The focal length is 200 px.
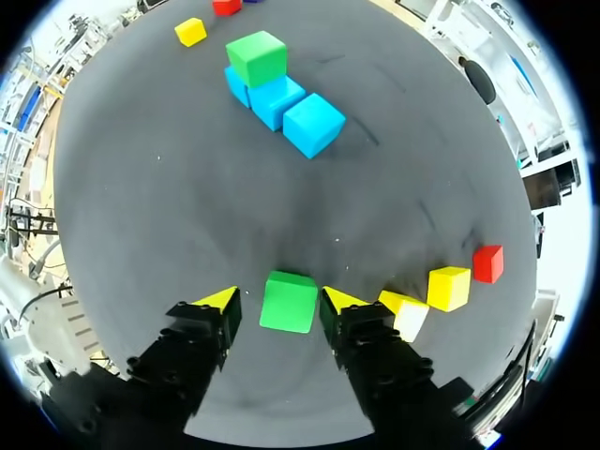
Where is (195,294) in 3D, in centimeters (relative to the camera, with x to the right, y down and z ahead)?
(-7.0, 5.9, 13.2)

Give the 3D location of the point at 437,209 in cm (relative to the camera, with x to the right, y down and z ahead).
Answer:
(13.4, -0.8, 13.9)

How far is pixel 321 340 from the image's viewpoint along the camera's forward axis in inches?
5.11

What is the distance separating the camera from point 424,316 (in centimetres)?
10.1

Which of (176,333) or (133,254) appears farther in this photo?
(133,254)

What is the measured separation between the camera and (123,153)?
143 mm

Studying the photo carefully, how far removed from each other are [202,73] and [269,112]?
11.2cm

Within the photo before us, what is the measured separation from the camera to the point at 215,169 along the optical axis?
14.1 centimetres

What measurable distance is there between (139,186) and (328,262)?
0.172 m

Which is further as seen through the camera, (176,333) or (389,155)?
(389,155)

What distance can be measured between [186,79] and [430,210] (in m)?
0.270

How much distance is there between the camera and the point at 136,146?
5.63 inches

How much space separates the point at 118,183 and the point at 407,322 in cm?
26.8

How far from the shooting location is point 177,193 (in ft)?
0.456

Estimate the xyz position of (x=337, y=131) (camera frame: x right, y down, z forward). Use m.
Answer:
(0.035, -0.061, 0.127)

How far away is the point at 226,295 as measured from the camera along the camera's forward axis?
0.092 m

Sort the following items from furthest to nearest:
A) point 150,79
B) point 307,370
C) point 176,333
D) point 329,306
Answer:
point 150,79, point 307,370, point 329,306, point 176,333

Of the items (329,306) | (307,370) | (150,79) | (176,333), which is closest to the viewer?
(176,333)

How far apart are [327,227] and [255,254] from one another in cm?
5.4

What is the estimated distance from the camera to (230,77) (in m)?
0.123

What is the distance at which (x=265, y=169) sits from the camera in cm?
14.1

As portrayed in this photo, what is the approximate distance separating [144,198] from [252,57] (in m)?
0.138

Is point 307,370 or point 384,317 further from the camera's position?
point 307,370
